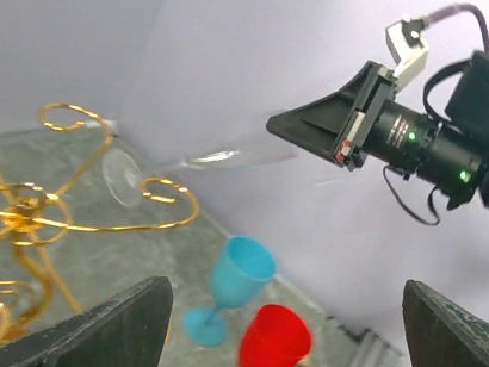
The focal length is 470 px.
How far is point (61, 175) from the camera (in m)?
0.812
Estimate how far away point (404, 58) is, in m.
0.443
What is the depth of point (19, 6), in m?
0.669
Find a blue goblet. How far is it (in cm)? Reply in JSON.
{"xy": [235, 285], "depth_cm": 63.7}
